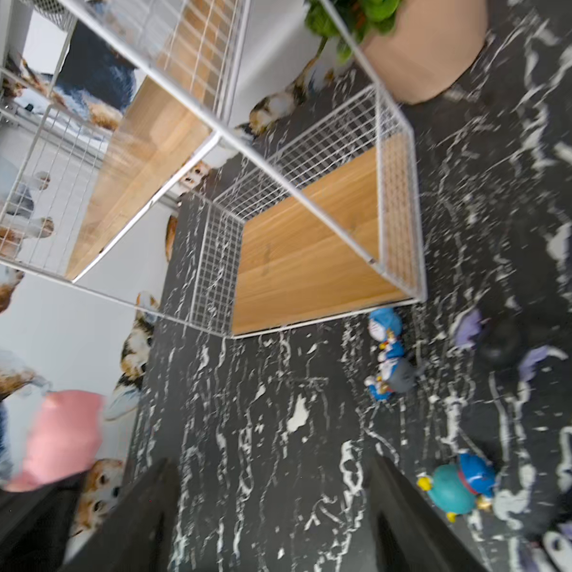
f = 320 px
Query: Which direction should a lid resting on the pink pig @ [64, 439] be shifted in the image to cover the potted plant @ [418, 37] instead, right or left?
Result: right
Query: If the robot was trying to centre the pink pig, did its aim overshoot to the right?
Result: yes
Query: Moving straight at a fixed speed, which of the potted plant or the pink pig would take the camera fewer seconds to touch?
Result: the pink pig
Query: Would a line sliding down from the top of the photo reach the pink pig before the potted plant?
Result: no
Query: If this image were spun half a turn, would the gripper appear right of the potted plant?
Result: yes
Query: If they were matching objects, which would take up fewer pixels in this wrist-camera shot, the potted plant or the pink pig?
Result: the potted plant
